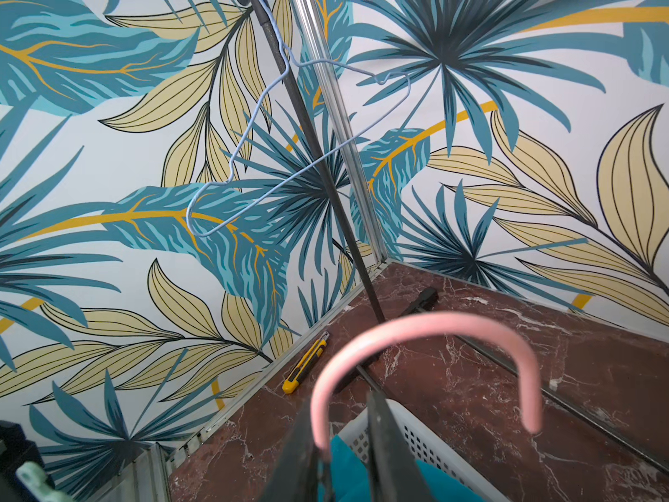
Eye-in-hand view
farther one between the point at (636, 436) and the point at (131, 33): The point at (131, 33).
nearest pick (the point at (34, 408), the point at (387, 212)): The point at (34, 408).
real distance the point at (575, 306) to the point at (387, 212): 47 cm.
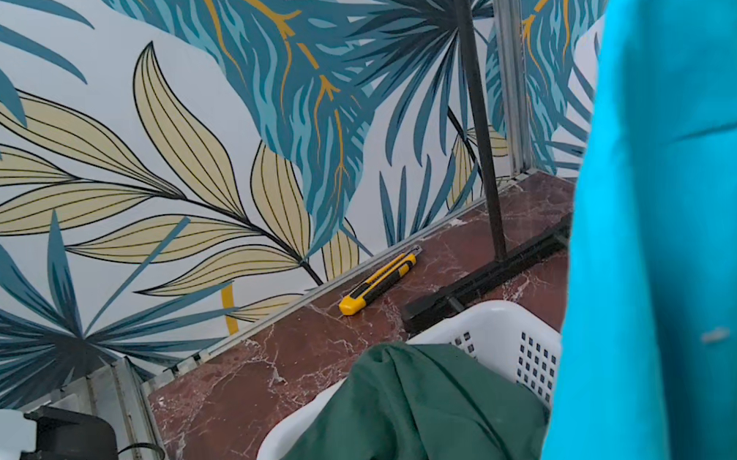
farther one between the point at (464, 97) and the point at (73, 146): The point at (464, 97).
nearest pick (the point at (30, 112), the point at (499, 330)): The point at (499, 330).
real distance the point at (327, 20) to the point at (30, 112): 35 cm.
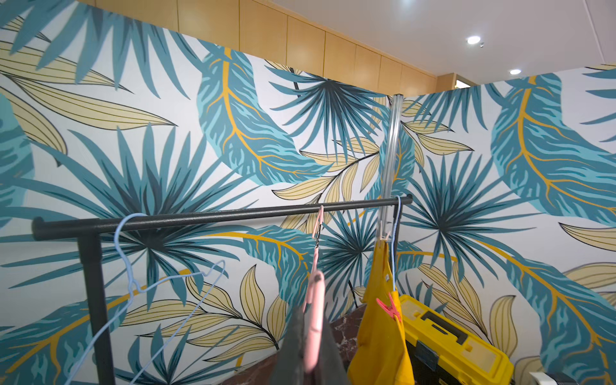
farther one between the point at (446, 104) and the point at (204, 158): The point at (446, 104).
nearest pick (the point at (411, 182), the point at (272, 88)): The point at (272, 88).
real distance the point at (232, 161) to the point at (272, 88): 24 cm.
